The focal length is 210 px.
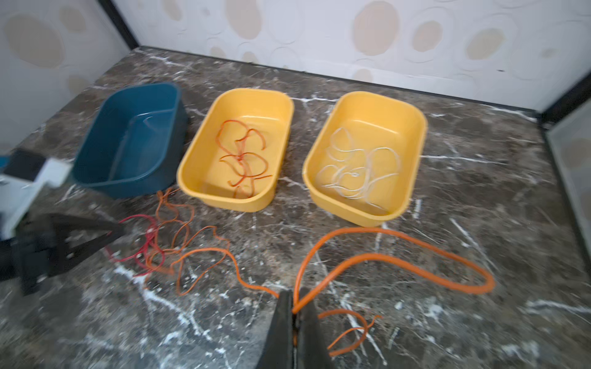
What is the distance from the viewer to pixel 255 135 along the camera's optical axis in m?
0.45

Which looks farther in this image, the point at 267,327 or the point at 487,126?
the point at 487,126

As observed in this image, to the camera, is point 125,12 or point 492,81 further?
point 125,12

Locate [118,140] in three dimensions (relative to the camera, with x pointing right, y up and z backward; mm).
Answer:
(-384, 86, -448)

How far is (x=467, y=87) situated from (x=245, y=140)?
0.54m

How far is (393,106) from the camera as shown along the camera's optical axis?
0.40m

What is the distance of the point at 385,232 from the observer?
0.34m

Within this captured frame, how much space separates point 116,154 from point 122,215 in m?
0.14

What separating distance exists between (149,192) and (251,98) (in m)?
0.26

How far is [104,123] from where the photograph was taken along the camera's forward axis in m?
0.42

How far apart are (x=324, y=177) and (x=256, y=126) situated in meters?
0.20

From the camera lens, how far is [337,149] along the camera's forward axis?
0.42 metres

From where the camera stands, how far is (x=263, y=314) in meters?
0.29

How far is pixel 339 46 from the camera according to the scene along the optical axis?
0.52 meters

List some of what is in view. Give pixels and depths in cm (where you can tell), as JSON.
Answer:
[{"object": "orange cable", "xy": [356, 232]}, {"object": "white cable", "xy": [351, 172]}, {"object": "empty blue tray", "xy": [128, 144], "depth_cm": 45.6}]

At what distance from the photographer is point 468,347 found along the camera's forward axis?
0.862ft

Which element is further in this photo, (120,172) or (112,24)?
(112,24)

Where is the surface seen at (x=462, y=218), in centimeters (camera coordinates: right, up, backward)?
(28.0, -5.6, -34.6)
